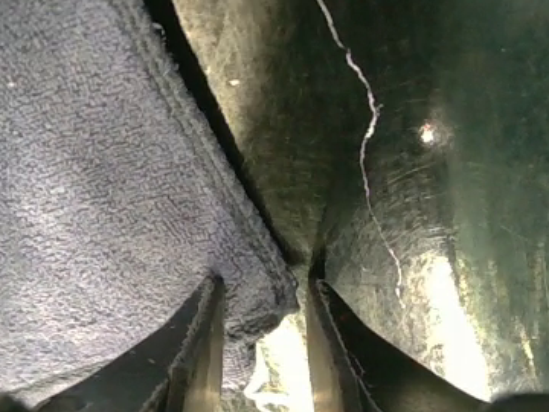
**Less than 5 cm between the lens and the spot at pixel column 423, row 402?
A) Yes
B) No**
B)

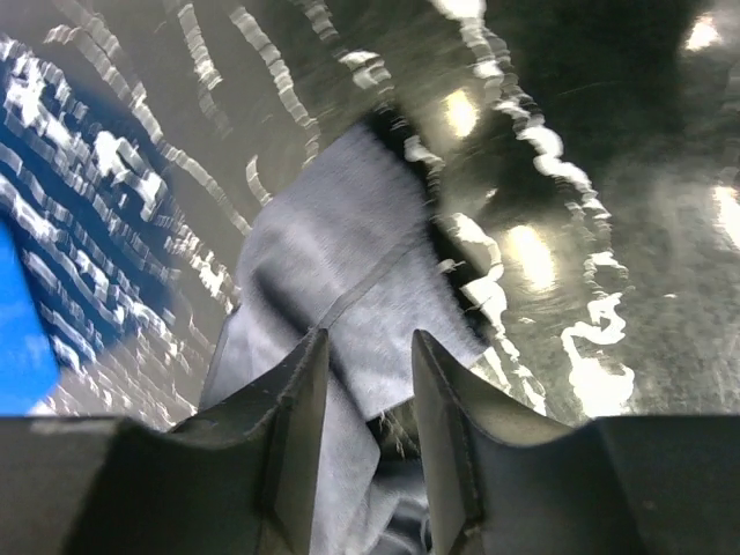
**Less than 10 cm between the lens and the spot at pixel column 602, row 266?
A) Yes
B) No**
B)

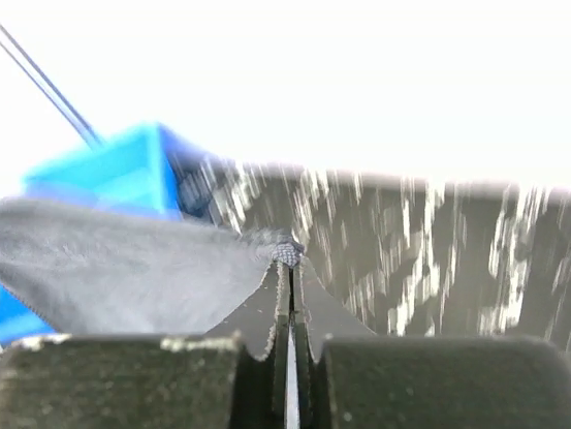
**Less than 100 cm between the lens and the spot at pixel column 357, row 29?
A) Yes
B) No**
A)

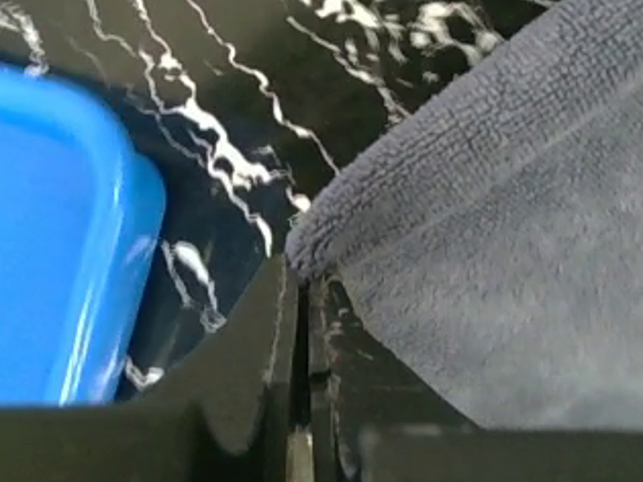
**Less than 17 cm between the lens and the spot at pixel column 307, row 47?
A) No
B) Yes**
A)

